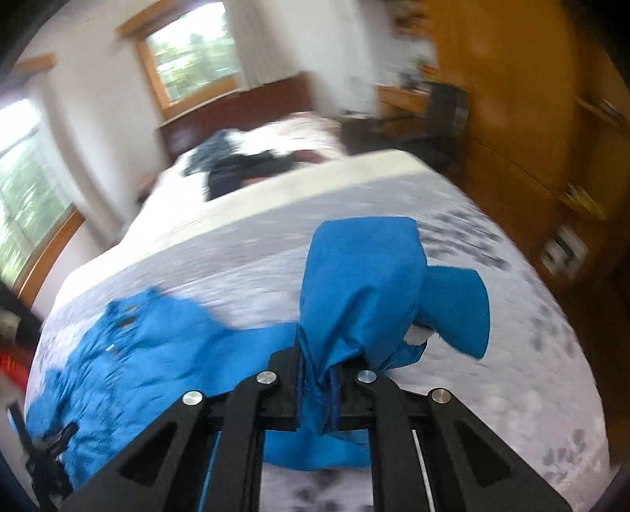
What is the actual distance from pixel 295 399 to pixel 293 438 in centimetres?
16.1

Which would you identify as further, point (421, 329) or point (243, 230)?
point (243, 230)

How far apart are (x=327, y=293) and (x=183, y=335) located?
0.949 feet

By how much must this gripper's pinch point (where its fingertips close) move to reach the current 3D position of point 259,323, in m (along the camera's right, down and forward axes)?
(-0.074, 0.036, 0.183)

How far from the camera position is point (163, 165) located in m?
2.27

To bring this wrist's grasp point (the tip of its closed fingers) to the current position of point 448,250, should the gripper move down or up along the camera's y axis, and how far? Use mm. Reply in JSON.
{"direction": "up", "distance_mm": 65}

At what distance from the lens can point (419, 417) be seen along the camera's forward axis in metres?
0.06

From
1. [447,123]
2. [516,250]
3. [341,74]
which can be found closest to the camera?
[516,250]

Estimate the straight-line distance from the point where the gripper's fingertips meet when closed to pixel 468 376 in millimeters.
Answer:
197

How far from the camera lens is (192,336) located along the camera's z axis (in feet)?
0.95

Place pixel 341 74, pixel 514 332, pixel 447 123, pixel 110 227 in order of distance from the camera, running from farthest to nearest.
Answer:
pixel 341 74, pixel 110 227, pixel 447 123, pixel 514 332

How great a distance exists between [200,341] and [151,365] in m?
0.11

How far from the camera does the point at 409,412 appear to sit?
0.06 metres

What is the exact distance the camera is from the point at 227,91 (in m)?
1.93

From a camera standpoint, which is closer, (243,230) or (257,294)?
(257,294)

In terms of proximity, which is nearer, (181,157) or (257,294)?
(257,294)

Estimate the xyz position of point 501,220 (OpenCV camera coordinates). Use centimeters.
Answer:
(109.4, -28.9, 108.9)

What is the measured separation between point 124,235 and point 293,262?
227.9 centimetres

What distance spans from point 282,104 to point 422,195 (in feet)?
7.71

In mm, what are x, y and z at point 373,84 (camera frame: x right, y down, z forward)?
(665, -2071, 2066)

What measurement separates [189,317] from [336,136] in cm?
198.8

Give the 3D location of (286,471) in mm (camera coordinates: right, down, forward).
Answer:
(-28, 204, 181)

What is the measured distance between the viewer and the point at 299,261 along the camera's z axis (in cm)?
37.2

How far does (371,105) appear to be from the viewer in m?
2.23

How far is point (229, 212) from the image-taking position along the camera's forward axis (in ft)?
1.78

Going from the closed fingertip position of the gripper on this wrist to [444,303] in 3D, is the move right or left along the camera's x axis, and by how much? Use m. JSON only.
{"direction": "right", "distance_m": 0.058}

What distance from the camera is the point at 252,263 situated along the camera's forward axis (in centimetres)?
39.3
